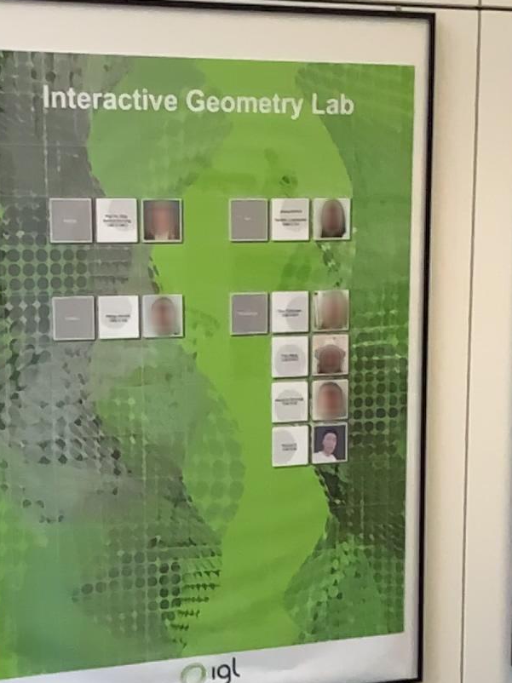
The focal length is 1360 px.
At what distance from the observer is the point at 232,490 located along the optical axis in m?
2.54

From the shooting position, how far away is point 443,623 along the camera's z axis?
2768mm

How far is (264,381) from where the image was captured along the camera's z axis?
255 cm

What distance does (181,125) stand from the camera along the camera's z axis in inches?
97.1

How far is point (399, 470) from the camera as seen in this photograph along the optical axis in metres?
2.68

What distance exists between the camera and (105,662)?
2.47 meters

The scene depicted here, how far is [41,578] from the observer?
2409 mm

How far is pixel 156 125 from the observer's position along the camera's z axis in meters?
2.45

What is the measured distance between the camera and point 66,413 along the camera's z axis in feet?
7.89
